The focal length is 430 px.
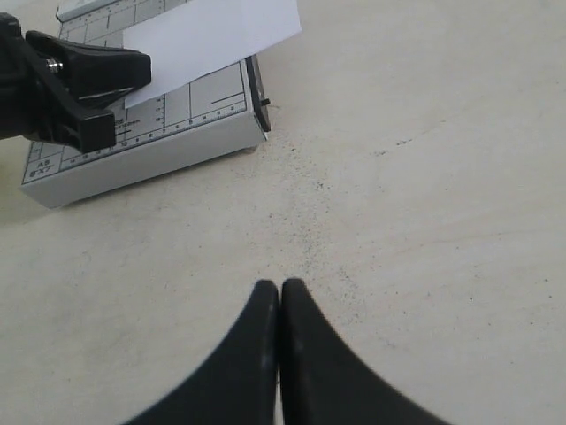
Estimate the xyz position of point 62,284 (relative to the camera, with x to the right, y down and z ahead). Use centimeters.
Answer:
(-15.0, 6.2, 30.1)

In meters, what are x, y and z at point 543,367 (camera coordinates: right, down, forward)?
(0.115, 0.076, 0.193)

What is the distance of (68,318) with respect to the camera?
0.284m

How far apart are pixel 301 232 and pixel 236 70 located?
0.127m

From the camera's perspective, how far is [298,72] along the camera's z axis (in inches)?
13.58

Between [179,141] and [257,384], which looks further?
[179,141]

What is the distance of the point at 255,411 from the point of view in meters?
0.062

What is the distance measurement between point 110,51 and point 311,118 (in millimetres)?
149

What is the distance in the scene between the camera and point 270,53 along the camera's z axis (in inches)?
14.45

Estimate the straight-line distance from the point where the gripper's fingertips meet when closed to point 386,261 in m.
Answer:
0.134

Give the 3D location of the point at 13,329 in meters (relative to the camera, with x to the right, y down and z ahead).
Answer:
(-0.178, 0.090, 0.292)

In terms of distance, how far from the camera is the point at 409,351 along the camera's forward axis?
8.38 inches

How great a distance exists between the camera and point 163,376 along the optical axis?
0.801 ft

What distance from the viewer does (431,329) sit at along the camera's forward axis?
0.706 feet

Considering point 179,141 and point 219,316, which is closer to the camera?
point 219,316

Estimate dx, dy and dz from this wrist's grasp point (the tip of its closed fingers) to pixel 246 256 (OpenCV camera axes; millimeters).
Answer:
(-21, 7, 149)

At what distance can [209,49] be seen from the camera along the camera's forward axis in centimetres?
33.4

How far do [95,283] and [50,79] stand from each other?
136 mm

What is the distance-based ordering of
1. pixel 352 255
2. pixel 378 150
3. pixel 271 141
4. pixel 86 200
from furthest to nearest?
pixel 86 200
pixel 271 141
pixel 378 150
pixel 352 255

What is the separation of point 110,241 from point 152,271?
0.154 feet

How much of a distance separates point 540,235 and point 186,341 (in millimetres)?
199

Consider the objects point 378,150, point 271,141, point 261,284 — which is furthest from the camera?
point 271,141

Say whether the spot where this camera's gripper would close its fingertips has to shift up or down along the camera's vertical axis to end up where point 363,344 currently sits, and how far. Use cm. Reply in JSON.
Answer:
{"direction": "down", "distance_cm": 4.4}

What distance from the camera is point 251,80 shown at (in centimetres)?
30.3

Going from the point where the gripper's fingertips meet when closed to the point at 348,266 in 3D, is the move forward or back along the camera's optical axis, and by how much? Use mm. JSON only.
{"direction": "forward", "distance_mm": 125}

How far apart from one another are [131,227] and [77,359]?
3.53 inches

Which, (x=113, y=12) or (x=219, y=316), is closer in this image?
(x=219, y=316)
